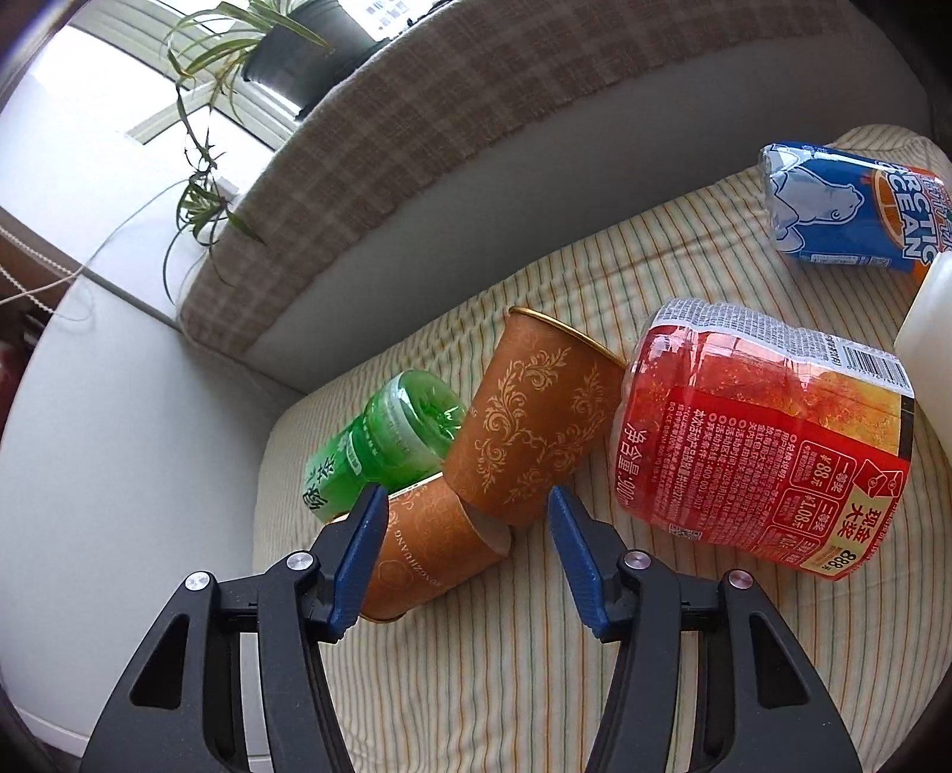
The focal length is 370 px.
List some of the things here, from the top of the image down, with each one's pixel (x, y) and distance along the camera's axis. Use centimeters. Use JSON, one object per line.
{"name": "brown paper cup", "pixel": [548, 391], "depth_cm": 13.9}
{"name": "green plastic bottle", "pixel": [403, 436], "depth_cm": 18.4}
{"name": "brown paper cup", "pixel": [434, 543], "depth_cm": 15.4}

